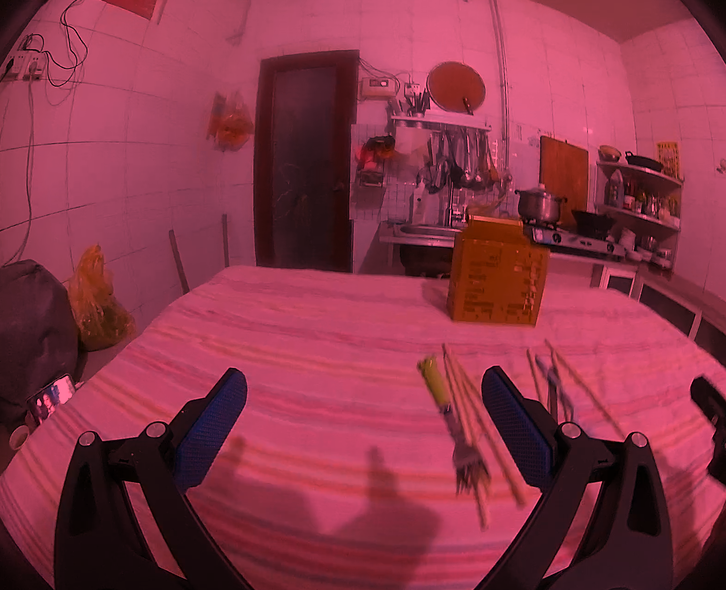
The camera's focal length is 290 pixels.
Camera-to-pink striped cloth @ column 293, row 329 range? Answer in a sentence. Along the camera's viewing axis, the pink striped cloth @ column 293, row 329 is 0.384m out.
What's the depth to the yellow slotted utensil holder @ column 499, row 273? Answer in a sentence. In camera coordinates, the yellow slotted utensil holder @ column 499, row 273 has a depth of 0.398m.
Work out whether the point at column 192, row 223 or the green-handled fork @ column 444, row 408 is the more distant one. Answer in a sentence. Given the point at column 192, row 223 and the green-handled fork @ column 444, row 408, the farther one from the lens is the point at column 192, row 223.
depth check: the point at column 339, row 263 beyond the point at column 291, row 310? Yes
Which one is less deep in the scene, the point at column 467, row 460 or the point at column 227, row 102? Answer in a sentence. Comparing the point at column 467, row 460 and the point at column 227, row 102, the smaller distance from the camera belongs to the point at column 467, row 460.
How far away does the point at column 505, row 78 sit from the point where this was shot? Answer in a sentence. The estimated depth of the point at column 505, row 78 from the camera is 1.262m.
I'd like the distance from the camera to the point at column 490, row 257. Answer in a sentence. From the lens, the point at column 490, row 257 is about 0.393m away.
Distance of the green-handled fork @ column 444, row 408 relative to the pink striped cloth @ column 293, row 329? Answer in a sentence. Measured in 3D, the distance from the pink striped cloth @ column 293, row 329 to the green-handled fork @ column 444, row 408 is 0.227m.
